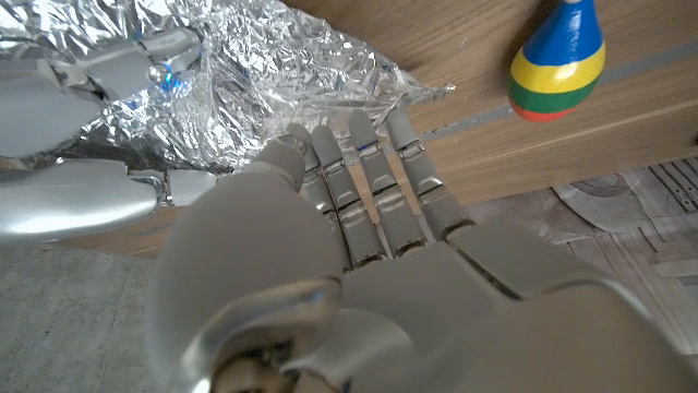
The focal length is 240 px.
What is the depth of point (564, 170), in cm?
39.2
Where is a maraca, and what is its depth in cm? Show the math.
Pixel: (558, 60)
Opposite edges: (531, 36), (592, 88)
Size in the image = √((592 − 531)² + (88 − 36)²) = 80 px
Actual size ≈ 5.4 cm
Distance from the camera = focal length × actual size / size in the image = 240 × 5.4 / 80 = 16.2 cm
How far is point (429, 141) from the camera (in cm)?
30.4
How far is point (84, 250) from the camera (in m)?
0.633
